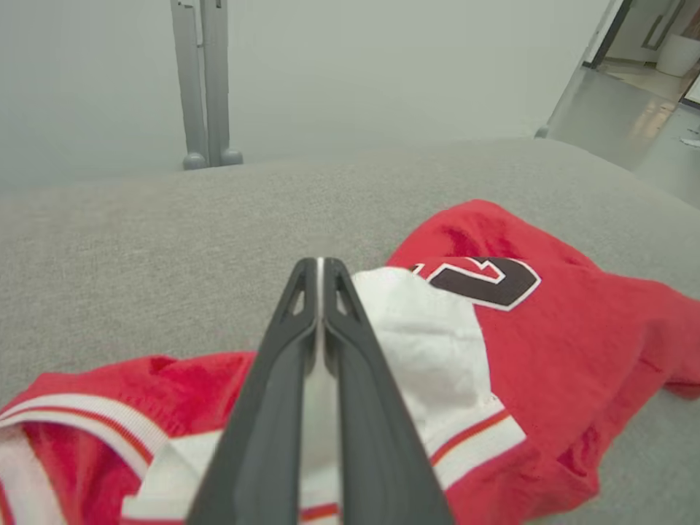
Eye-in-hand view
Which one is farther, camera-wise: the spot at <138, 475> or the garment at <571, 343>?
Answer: garment at <571, 343>
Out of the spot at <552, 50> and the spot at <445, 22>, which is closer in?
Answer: spot at <445, 22>
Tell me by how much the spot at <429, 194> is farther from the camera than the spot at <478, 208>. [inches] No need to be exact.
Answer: 3
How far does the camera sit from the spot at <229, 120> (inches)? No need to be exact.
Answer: 24
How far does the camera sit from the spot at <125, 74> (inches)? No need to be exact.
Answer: 18
